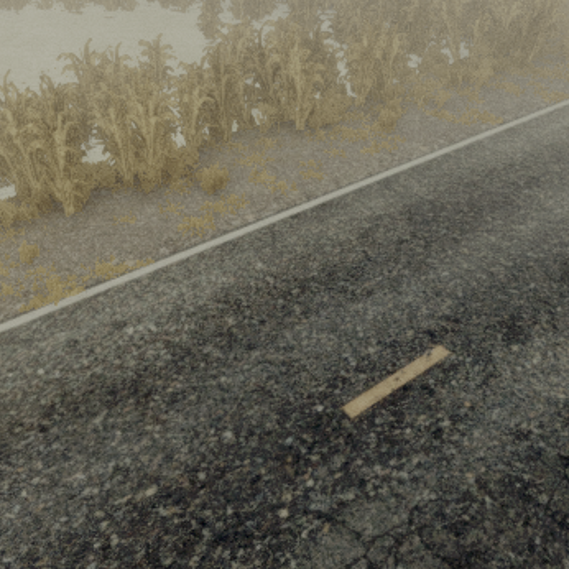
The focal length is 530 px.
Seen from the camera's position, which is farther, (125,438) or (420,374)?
(420,374)

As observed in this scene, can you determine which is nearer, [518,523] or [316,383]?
[518,523]

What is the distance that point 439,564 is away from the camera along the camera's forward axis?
510 cm

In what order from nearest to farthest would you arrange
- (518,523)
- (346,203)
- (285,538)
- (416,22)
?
(285,538) → (518,523) → (346,203) → (416,22)

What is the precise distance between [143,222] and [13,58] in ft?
35.8

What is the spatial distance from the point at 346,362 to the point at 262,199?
13.6 ft

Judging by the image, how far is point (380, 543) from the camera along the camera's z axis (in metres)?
5.16

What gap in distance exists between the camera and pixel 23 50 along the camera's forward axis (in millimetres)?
16335

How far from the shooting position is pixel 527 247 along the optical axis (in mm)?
8986

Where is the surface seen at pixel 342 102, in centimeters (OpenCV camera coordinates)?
(133, -435, 1293)

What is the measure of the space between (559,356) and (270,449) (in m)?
4.12

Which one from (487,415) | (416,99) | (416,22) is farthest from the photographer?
(416,22)

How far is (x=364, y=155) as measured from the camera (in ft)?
37.4

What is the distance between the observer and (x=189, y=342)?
677 centimetres

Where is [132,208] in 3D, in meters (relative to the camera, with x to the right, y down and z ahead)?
(-2.77, -1.37, 9.25)

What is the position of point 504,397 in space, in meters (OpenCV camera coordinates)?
(2.61, 1.37, 6.65)

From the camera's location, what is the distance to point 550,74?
1565cm

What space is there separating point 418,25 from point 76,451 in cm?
1547

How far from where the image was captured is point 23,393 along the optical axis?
5930 millimetres

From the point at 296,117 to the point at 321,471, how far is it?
844 centimetres

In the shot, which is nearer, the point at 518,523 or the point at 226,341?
the point at 518,523

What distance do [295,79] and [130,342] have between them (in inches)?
285

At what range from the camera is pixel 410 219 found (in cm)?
935
